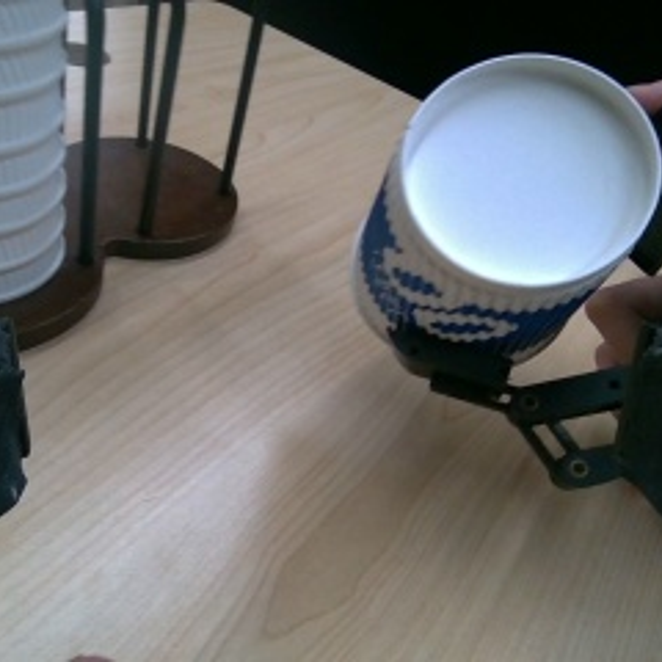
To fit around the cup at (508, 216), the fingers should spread 2.3 inches.
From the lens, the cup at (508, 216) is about 5.8 inches away.
